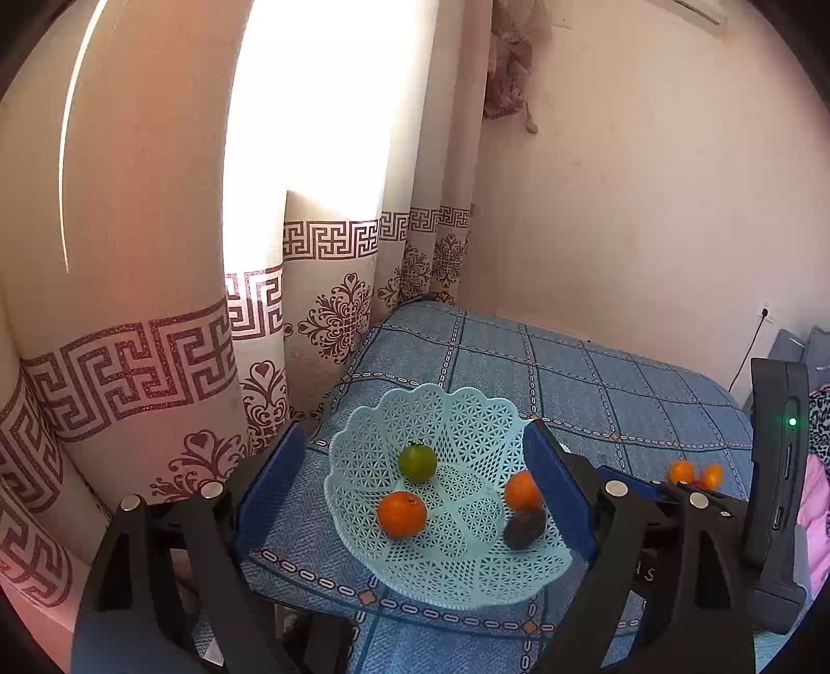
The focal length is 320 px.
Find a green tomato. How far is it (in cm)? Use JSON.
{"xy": [416, 459], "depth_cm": 26.7}
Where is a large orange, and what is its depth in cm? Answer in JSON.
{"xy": [402, 511], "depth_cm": 21.5}
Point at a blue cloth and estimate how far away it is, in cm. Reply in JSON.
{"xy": [629, 412], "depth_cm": 40.1}
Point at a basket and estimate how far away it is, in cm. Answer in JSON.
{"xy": [459, 565], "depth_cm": 20.8}
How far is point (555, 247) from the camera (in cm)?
108.2
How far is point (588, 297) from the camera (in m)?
1.112
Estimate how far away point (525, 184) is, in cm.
101.9
